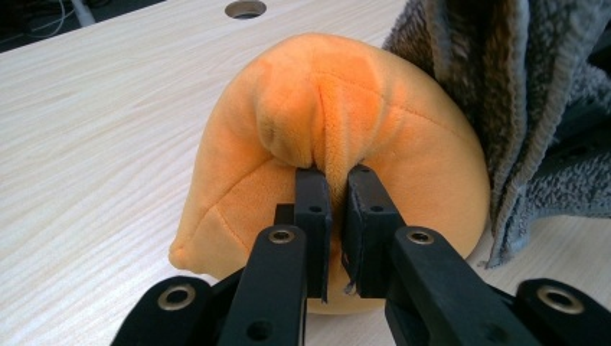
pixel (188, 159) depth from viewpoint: 23.7cm
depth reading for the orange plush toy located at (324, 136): 9.4cm
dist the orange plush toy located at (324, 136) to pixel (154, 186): 17.2cm
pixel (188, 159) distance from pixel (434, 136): 18.9cm
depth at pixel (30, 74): 30.7cm
